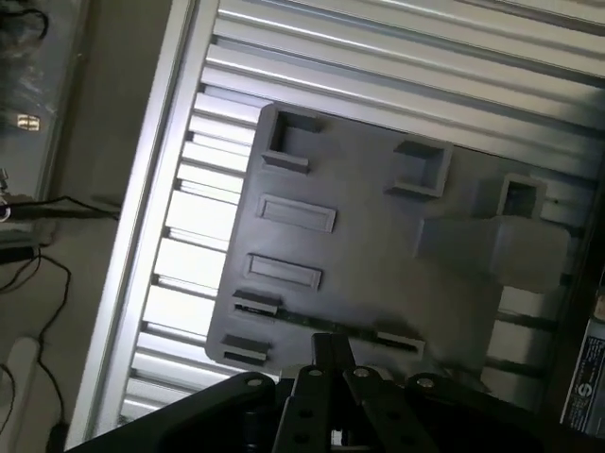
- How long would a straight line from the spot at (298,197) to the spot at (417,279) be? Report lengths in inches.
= 4.4
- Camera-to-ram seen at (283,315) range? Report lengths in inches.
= 11.2
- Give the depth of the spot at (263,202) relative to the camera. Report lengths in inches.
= 11.1
